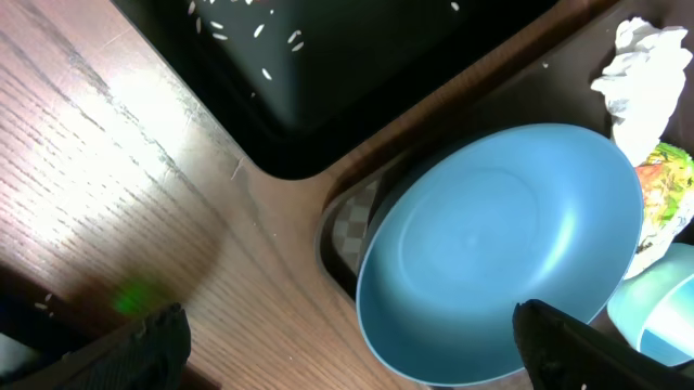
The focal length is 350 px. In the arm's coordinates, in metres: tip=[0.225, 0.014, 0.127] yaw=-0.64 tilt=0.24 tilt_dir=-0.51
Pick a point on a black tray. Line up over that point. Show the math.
Black tray: pixel (293, 153)
Where the gripper would land: (303, 184)
Error right in the image: about -0.002 m
Error up in the image: about 0.007 m
Image right, in the arm's axes = (cos(yaw), sin(yaw)) = (cos(-0.64), sin(-0.64)) = (0.802, -0.597)
Image up, in the arm's axes = (-sin(yaw), cos(yaw)) = (0.597, 0.802)
Move = error right * image right + error up * image up = -0.002 * (0.802, -0.597) + 0.007 * (0.597, 0.802) = (0.003, 0.007) m
New position = tip + move = (0.225, 0.014) + (0.003, 0.007) = (0.228, 0.021) m
Length of the move = sqrt(0.003^2 + 0.007^2) = 0.008 m
Lined up already (within 0.02 m)? 0.008 < 0.02, so yes
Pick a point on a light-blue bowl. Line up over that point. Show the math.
Light-blue bowl: pixel (510, 229)
Where the gripper would land: (303, 184)
Error right in the image: about 0.160 m
Error up in the image: about -0.064 m
Image right, in the arm's axes = (cos(yaw), sin(yaw)) = (cos(-0.64), sin(-0.64)) = (0.802, -0.597)
Image up, in the arm's axes = (-sin(yaw), cos(yaw)) = (0.597, 0.802)
Move = error right * image right + error up * image up = 0.160 * (0.802, -0.597) + (-0.064) * (0.597, 0.802) = (0.090, -0.147) m
New position = tip + move = (0.225, 0.014) + (0.090, -0.147) = (0.315, -0.133) m
Length of the move = sqrt(0.090^2 + (-0.147)^2) = 0.172 m
Lined up already (within 0.02 m)? 0.172 >= 0.02, so no
